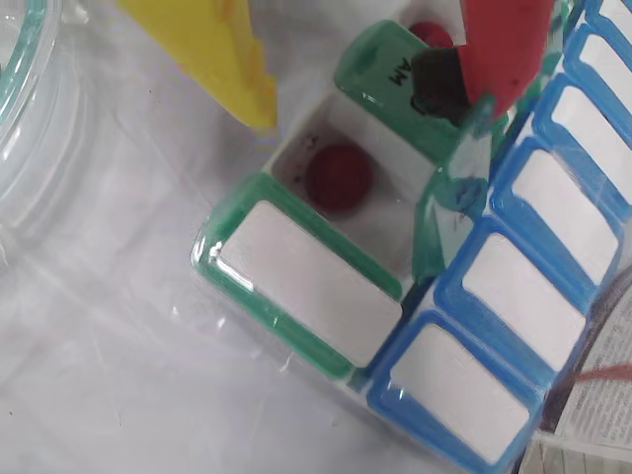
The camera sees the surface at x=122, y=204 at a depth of 16 cm.
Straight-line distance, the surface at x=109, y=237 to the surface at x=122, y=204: 2 cm.
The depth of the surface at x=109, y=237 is 16 cm.
